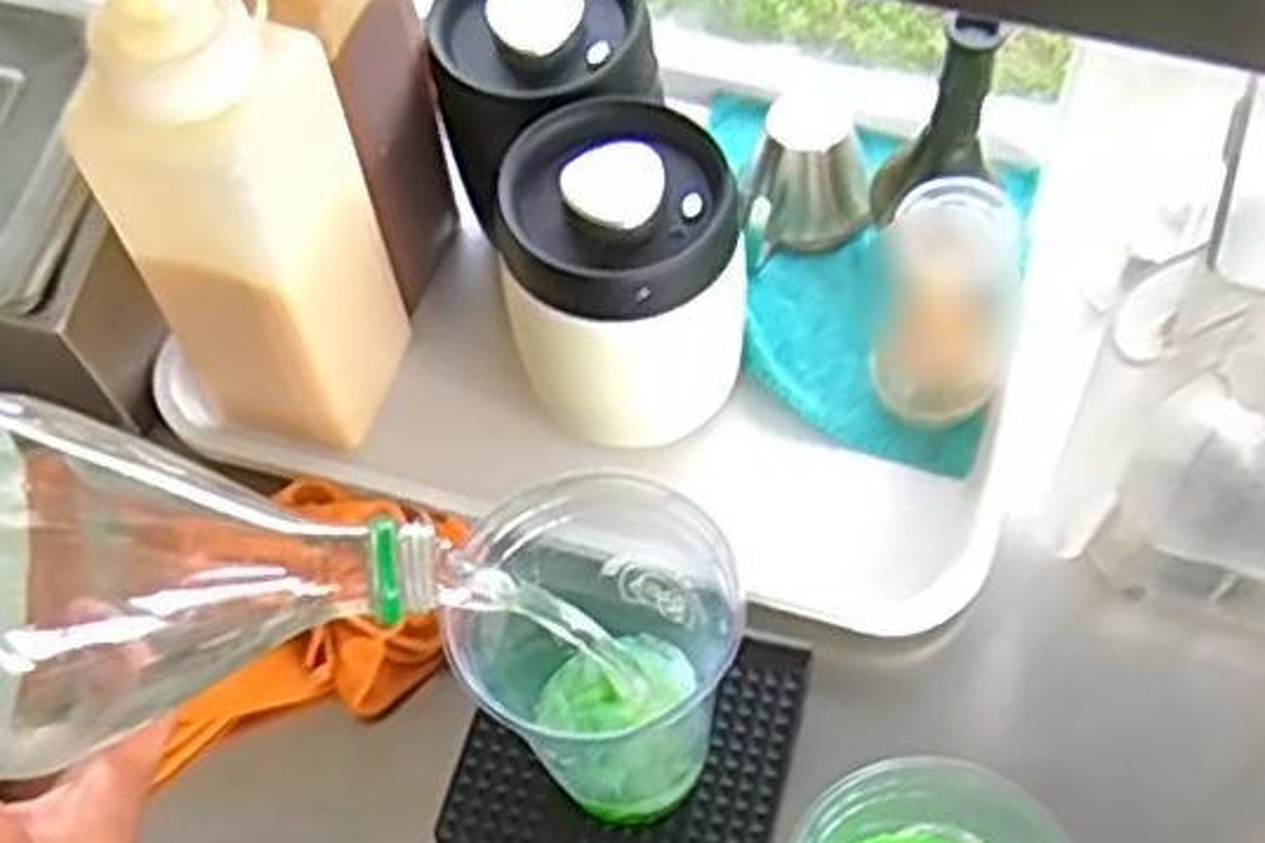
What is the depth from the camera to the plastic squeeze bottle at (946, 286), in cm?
60.4
